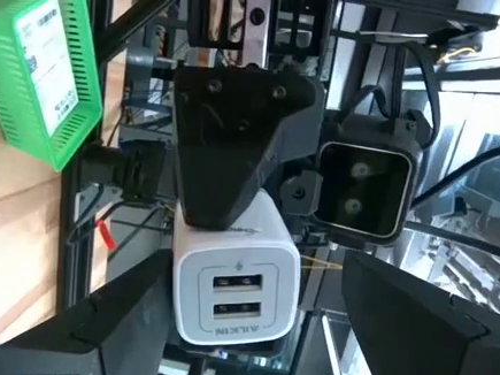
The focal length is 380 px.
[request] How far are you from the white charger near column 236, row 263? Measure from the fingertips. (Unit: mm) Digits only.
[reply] 21
